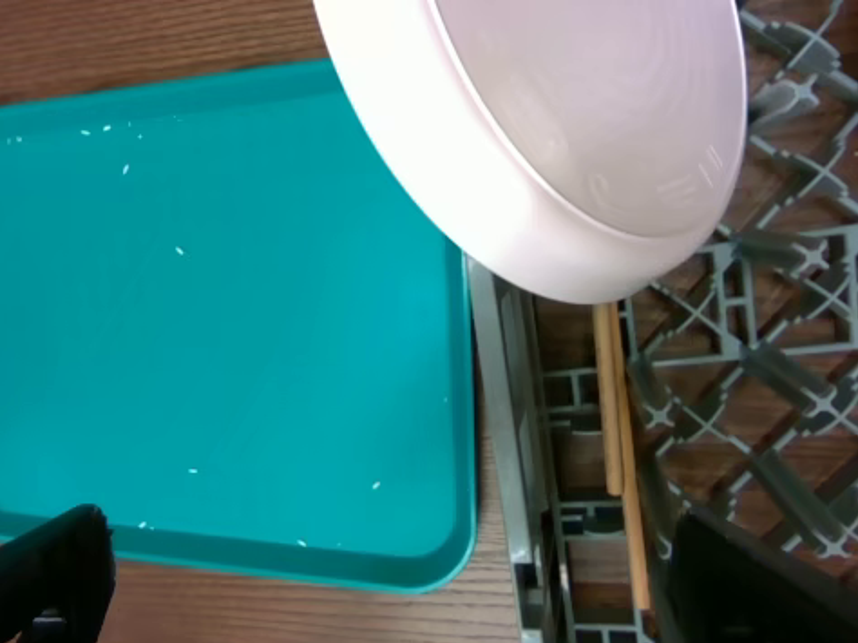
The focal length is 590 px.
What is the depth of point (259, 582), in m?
0.394
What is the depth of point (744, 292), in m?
0.267
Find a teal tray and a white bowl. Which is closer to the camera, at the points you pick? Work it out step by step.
Teal tray: pixel (183, 281), depth ≈ 36.7 cm
White bowl: pixel (549, 109), depth ≈ 14.9 cm
Depths: 14.9 < 36.7
Answer: white bowl
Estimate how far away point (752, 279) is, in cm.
26.7
